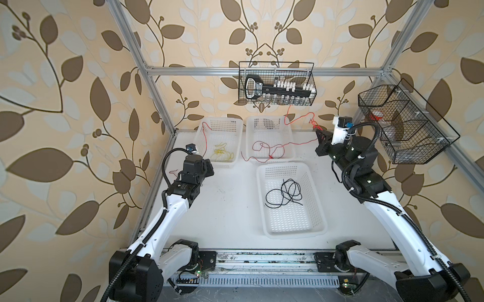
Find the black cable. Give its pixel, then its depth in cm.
(289, 191), 93.0 cm
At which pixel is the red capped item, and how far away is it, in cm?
(376, 115), 81.6 cm
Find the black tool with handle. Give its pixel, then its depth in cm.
(255, 88), 85.3 cm
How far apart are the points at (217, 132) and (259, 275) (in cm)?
80.1
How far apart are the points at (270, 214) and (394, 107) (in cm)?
74.0
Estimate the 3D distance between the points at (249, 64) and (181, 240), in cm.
83.6
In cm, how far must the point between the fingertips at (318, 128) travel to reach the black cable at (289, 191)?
38.2
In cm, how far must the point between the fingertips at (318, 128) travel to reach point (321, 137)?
3.5
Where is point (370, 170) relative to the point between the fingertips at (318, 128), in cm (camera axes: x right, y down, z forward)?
9.4, 13.7, -15.1
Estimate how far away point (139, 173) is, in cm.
92.2
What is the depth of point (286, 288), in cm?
70.0
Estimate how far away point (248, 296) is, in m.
0.69
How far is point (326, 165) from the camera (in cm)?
105.7
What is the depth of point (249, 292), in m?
0.69
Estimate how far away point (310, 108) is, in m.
1.12
